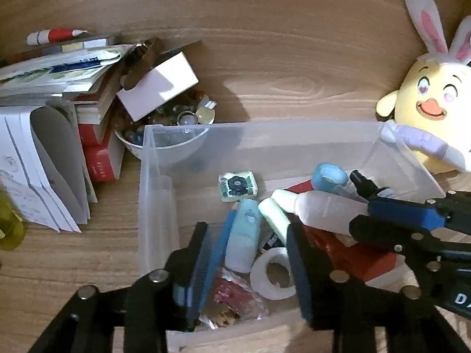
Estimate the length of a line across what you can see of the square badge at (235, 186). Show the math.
Actual size: about 3.6 cm
Opposite edges: (219, 189), (256, 183)
Size in the image = sqrt((256 - 219)^2 + (189 - 183)^2) = 37 px
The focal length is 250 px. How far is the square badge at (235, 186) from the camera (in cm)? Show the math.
Depth = focal length * actual size / size in the image = 250 * 3.6 / 37 = 24.3 cm
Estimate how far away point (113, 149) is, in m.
0.22
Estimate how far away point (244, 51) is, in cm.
27.6
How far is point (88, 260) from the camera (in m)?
0.17
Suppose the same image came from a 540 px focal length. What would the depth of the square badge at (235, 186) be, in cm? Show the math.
Depth = focal length * actual size / size in the image = 540 * 3.6 / 37 = 52.5 cm
